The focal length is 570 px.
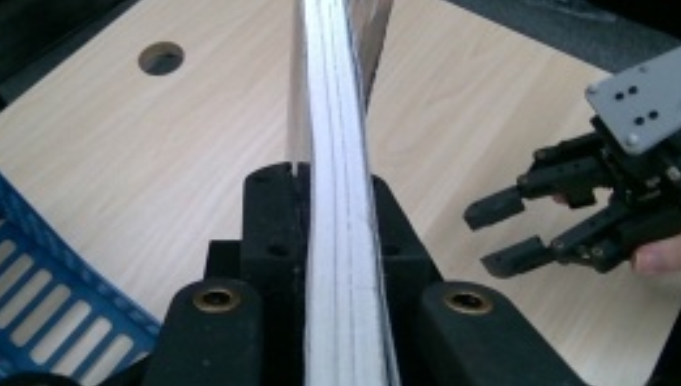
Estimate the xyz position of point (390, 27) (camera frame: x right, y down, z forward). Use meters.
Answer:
(0.051, -0.178, 0.617)

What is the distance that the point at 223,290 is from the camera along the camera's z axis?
75 millimetres

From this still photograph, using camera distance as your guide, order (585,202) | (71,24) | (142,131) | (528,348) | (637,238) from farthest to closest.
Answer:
(71,24)
(142,131)
(585,202)
(637,238)
(528,348)

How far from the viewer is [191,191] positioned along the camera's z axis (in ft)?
1.648

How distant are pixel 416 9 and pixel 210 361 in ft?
2.036

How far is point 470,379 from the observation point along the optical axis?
0.207ft

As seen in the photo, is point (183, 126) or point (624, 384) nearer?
point (624, 384)

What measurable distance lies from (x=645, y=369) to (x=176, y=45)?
0.515 metres

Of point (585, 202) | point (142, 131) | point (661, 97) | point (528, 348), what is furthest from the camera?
point (142, 131)

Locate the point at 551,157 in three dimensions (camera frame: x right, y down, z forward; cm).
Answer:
(14.3, -2.5, 41.3)

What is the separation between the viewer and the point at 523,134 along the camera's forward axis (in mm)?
553

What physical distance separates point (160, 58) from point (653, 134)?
45.9 cm

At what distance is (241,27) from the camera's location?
0.611m

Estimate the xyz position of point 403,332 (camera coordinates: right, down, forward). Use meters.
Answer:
(0.009, 0.020, 0.084)

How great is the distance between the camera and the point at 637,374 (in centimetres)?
44.7

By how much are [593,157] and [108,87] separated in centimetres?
44.6

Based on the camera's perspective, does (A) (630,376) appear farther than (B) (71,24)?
No

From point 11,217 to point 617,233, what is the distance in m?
0.442

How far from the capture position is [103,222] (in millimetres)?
482

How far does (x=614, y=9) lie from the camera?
4.517 feet

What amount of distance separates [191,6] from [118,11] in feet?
3.327

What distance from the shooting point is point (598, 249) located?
1.195 ft

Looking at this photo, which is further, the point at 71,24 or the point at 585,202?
the point at 71,24
